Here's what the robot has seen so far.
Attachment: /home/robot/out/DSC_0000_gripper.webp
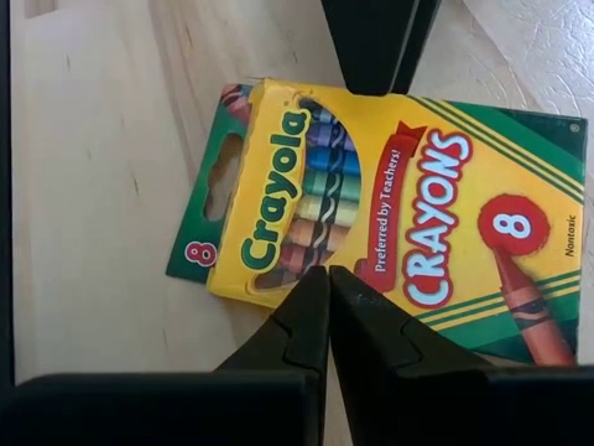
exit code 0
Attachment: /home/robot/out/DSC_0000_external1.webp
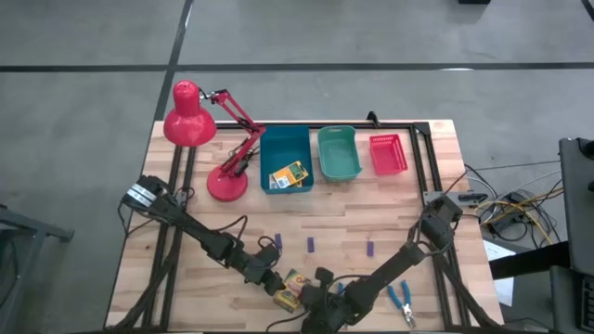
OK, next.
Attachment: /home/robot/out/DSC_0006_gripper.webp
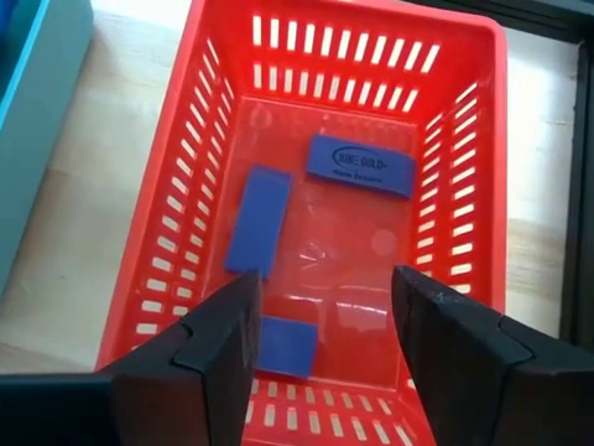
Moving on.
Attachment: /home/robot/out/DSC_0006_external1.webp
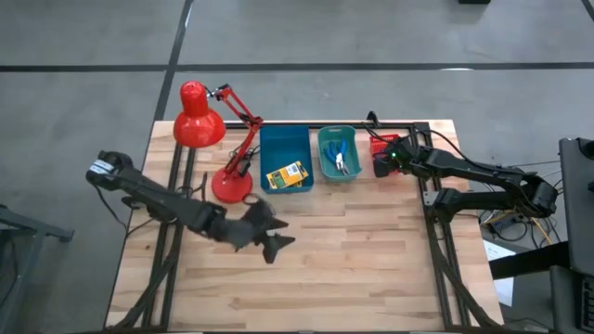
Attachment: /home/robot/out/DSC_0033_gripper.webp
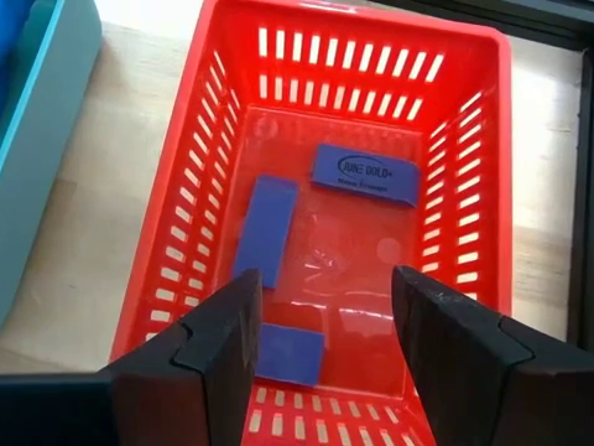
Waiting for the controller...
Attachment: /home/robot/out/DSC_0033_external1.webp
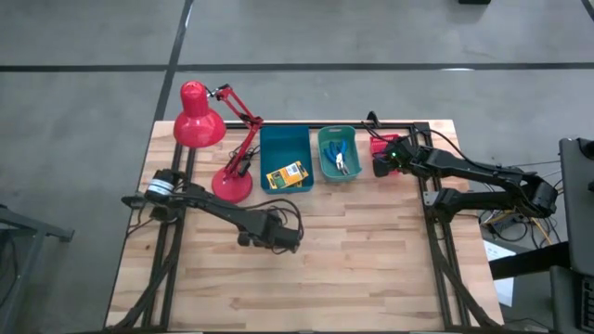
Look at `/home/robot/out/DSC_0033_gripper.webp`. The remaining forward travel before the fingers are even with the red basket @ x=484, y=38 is 7.2 cm.
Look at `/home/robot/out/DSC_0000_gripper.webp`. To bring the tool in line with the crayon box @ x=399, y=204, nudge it right.
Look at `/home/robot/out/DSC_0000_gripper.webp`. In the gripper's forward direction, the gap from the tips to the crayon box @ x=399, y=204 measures 1.4 cm.
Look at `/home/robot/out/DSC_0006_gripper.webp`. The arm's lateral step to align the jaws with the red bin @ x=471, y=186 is 5.4 cm right.
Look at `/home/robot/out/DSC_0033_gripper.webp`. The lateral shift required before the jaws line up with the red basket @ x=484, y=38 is 6.1 cm right.
